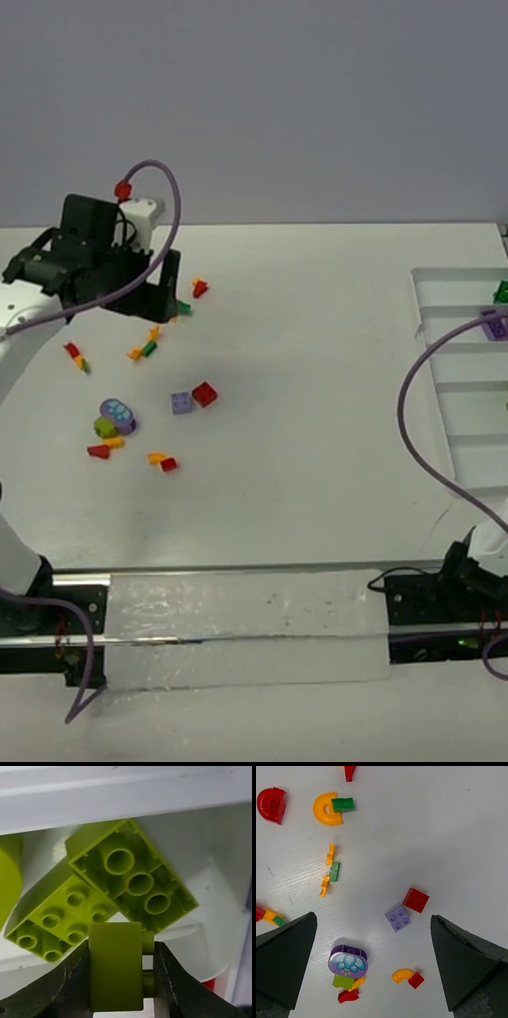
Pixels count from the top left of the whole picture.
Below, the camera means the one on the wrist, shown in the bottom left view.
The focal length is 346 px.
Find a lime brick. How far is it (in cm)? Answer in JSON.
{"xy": [115, 958], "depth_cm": 12.8}
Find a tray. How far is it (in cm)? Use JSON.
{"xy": [50, 783], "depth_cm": 14.1}
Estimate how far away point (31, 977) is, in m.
0.197
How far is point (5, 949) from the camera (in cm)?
18.9
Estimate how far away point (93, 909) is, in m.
0.160
